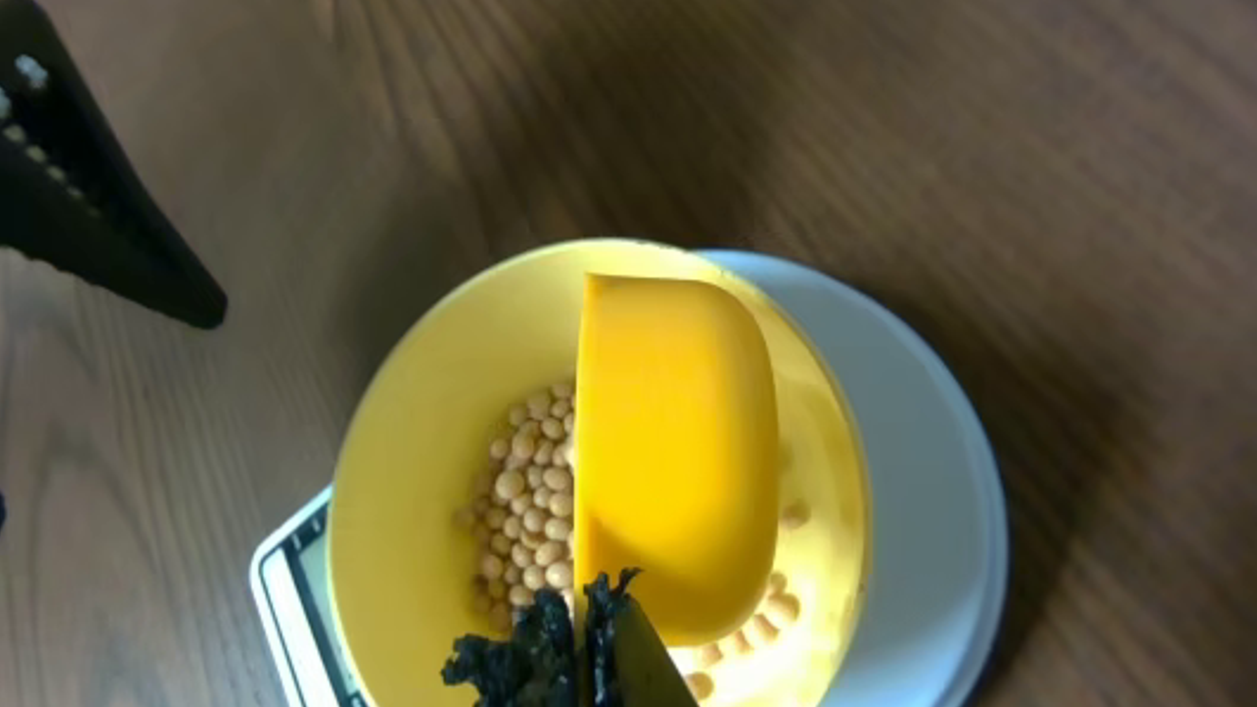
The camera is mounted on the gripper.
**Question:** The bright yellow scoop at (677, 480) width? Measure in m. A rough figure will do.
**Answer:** 0.03

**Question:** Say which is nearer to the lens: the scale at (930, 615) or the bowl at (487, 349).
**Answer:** scale

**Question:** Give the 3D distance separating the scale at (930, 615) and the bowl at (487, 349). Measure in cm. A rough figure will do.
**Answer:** 12

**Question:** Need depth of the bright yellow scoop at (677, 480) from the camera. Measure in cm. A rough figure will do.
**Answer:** 11

